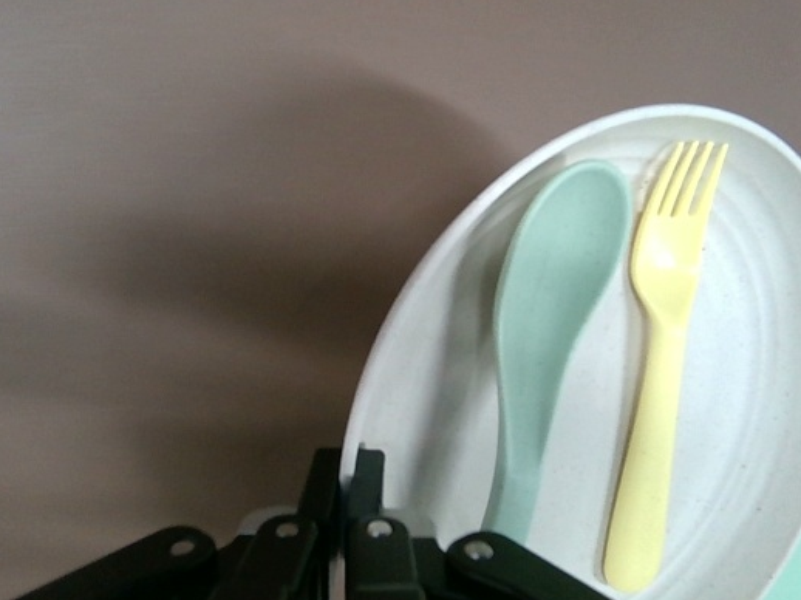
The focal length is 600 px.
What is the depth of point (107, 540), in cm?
21.9
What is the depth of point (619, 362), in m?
0.213
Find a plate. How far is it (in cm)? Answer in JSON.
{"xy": [770, 351], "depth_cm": 22.8}
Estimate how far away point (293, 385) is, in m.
0.237
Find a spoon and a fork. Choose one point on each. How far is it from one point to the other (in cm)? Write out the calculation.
Spoon: pixel (571, 237), depth: about 17.7 cm
Fork: pixel (667, 248), depth: about 19.9 cm
Offset in the image plane: about 3.9 cm
Depth offset = 19.9 - 17.7 = 2.2 cm
Total distance = sqrt(offset in the image plane^2 + depth offset^2) = sqrt(3.9^2 + 2.2^2) = 4.5 cm
